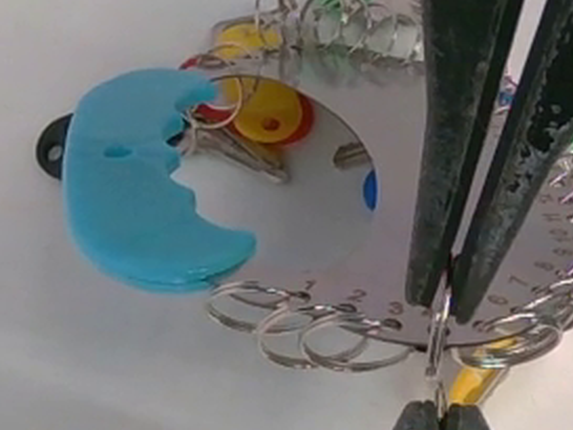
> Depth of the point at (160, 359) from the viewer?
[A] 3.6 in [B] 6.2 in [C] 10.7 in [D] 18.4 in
C
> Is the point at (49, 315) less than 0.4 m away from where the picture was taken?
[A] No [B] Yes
B
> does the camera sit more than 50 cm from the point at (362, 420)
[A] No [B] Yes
A
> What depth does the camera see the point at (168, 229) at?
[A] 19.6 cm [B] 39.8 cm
A
